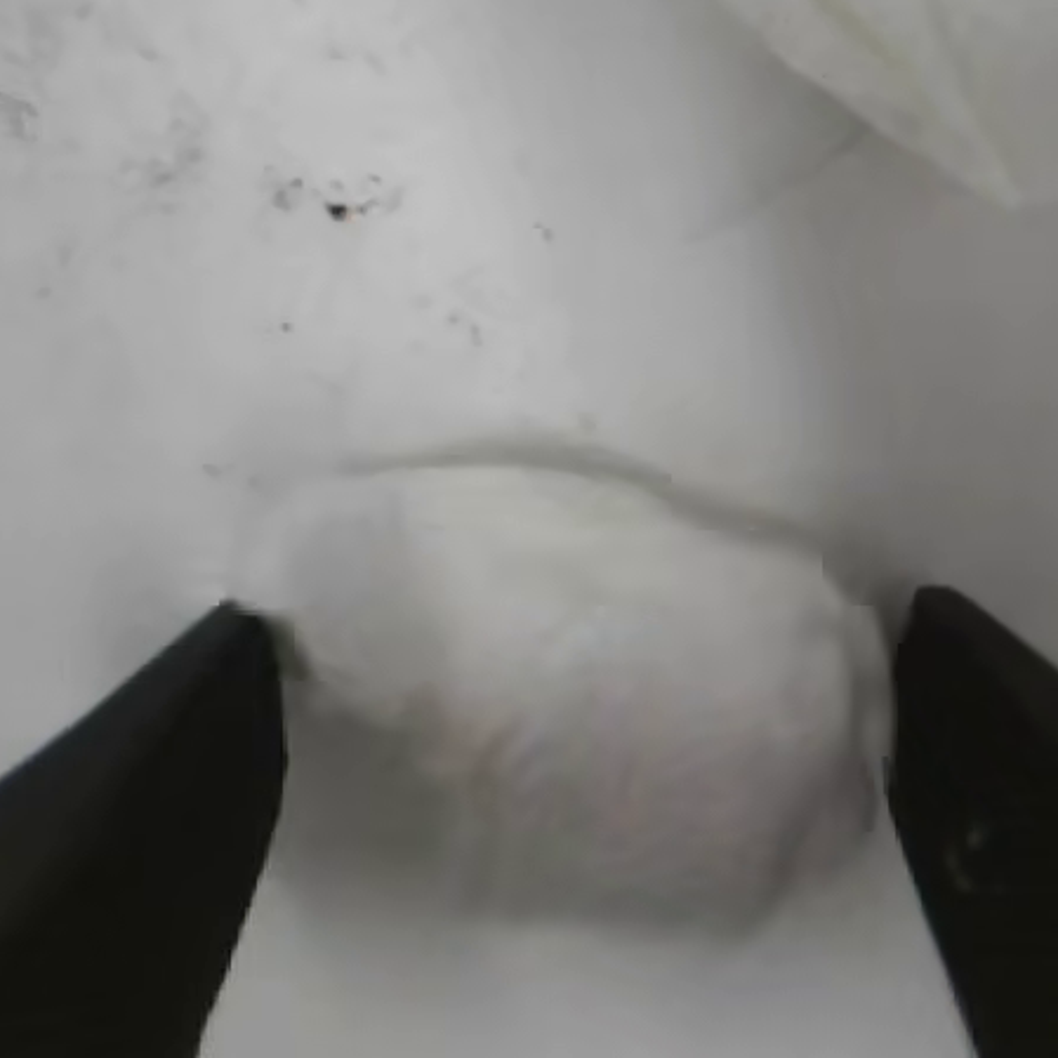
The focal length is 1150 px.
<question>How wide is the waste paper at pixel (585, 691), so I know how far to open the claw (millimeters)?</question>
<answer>60 mm</answer>
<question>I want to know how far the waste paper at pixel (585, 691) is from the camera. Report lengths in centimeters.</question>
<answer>11.1 cm</answer>
